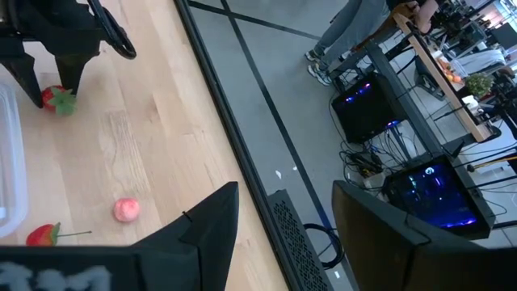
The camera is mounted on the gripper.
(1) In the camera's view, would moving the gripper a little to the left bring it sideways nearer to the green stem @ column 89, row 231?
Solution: Yes
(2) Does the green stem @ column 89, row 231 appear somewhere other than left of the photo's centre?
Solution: No
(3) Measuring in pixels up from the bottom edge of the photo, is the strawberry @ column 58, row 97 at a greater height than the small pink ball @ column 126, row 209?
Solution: Yes
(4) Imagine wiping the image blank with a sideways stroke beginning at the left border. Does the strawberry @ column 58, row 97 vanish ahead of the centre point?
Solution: Yes
